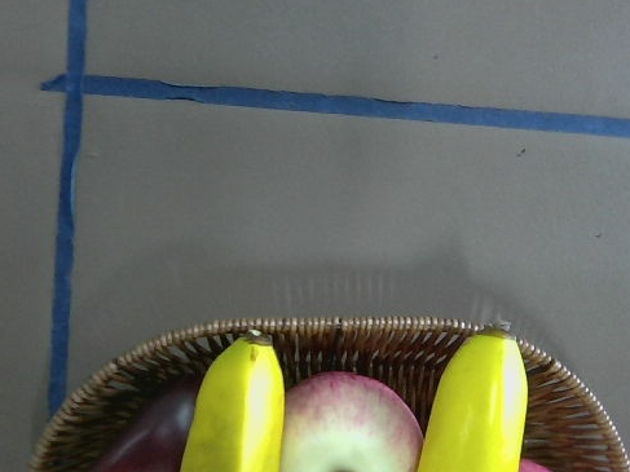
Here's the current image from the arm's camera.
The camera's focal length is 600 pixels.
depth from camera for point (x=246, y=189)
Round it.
33 centimeters.
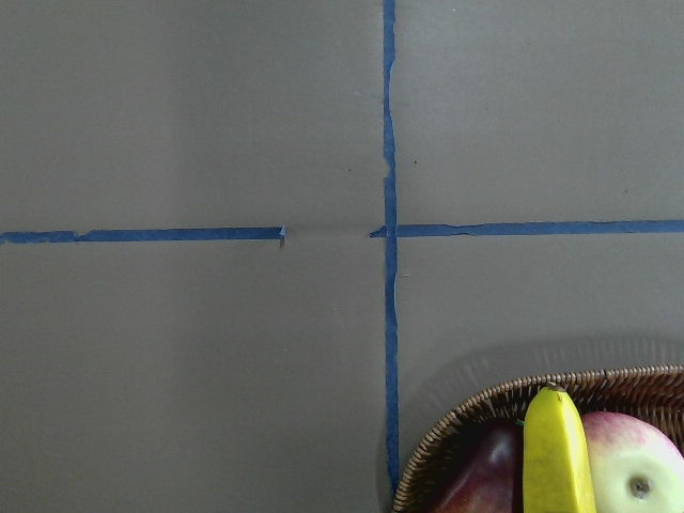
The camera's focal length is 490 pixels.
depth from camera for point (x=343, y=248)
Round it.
41 centimeters.
